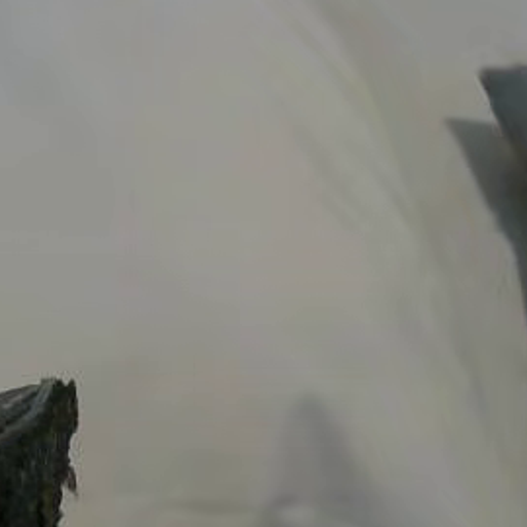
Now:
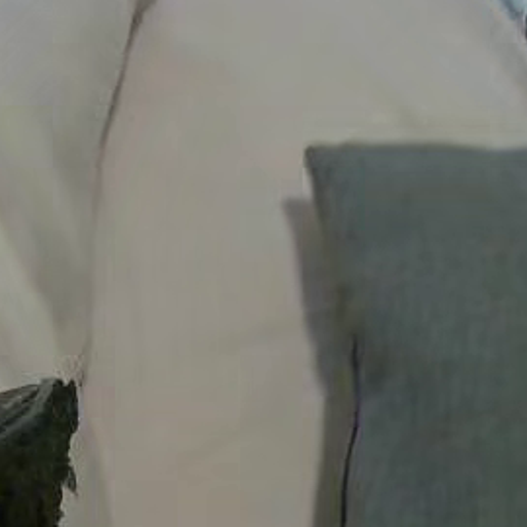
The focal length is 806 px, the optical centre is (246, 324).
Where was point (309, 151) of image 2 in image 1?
[483, 73]
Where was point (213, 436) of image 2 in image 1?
[447, 267]
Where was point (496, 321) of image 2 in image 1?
out of view
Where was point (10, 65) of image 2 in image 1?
out of view
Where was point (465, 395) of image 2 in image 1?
out of view
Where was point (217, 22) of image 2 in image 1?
out of view
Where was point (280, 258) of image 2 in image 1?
[458, 155]
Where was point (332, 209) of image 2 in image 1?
[516, 110]
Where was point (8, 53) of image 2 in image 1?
out of view
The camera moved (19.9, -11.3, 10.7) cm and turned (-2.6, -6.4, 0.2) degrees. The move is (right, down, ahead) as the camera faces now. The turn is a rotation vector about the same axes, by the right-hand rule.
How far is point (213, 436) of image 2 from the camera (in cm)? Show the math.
Same point in image 1: (447, 267)
Lens distortion: small
Corrected for the turn = (447, 267) rotated by (2.6, 6.4, -0.2) degrees = (547, 226)
Parallax in x = 547 − 213 = 334 px
Pixels from centre = 547 − 246 = 301 px
Depth = (focal length × move right − pixels from centre × move ahead) / parallax = (806 × 19.9 − 301 × 10.7) / 334 = (16039.4 − 3220.7) / 334 = 12818.7 / 334 = 38.4 cm
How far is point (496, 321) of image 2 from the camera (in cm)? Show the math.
Same point in image 1: out of view, so can't triangulate
Depth by eye ≈ 30.6 cm
